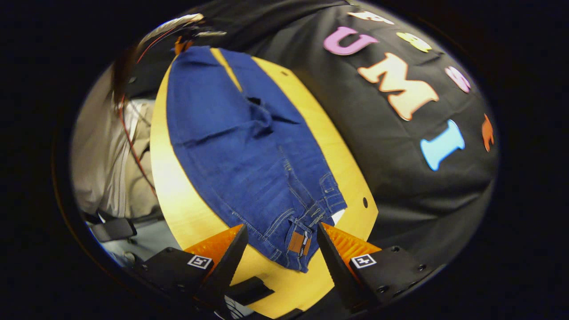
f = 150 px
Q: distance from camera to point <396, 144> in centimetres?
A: 58.7 cm.
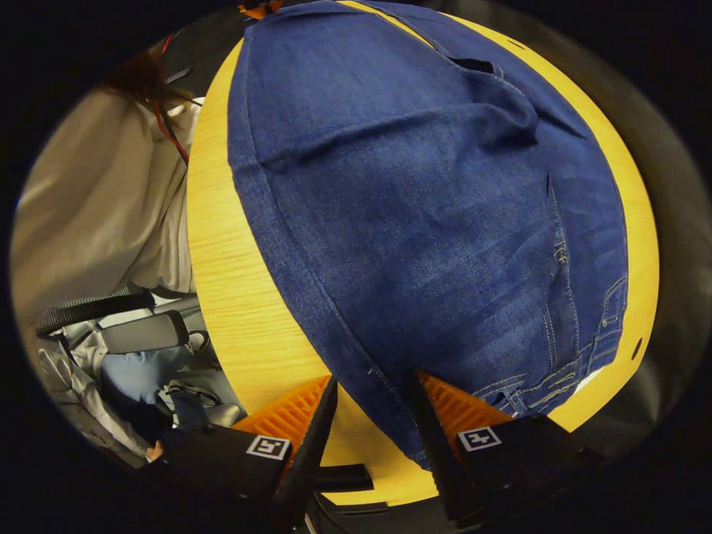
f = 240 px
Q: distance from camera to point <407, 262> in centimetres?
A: 11.9 cm.
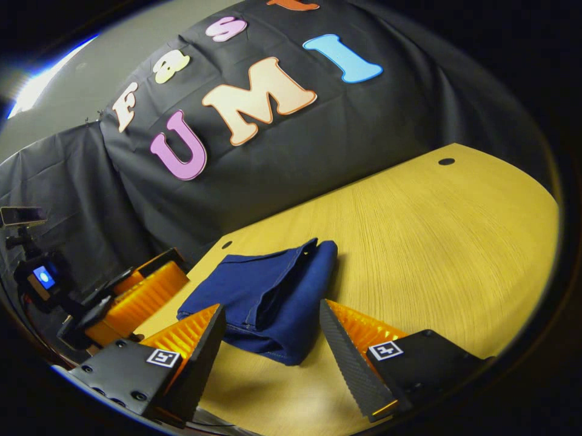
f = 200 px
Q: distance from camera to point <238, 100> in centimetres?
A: 60.2 cm.
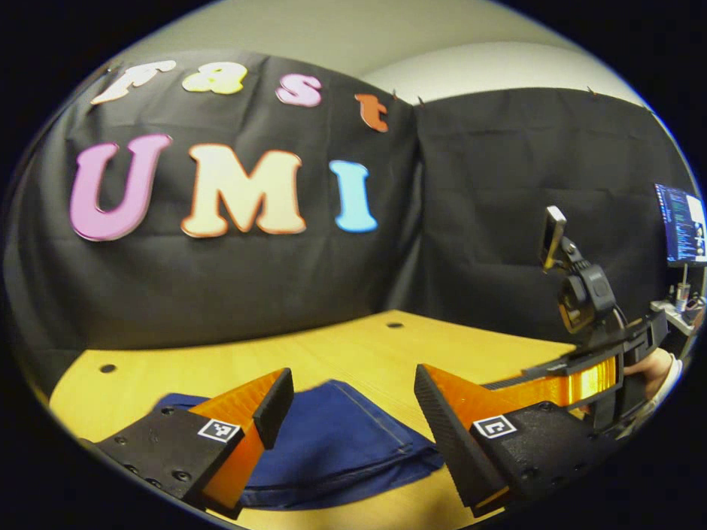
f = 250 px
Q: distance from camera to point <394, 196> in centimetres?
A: 97.7 cm.
